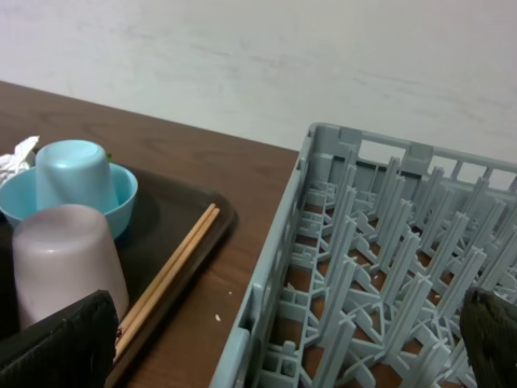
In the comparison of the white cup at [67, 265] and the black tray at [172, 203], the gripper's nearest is the white cup.
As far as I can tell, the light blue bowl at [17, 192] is 12.7 inches from the camera.
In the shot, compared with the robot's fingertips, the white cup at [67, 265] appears higher.
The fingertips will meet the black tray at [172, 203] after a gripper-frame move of 5.2 inches to the left, 4.5 inches down and 11.9 inches forward.
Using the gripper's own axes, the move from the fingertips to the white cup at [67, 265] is 5.3 inches to the left, 2.4 inches down and 4.2 inches forward.
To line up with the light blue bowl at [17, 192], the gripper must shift left.
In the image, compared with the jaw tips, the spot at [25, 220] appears higher.
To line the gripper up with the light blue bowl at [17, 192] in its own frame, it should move 9.7 inches to the left and 2.5 inches down.
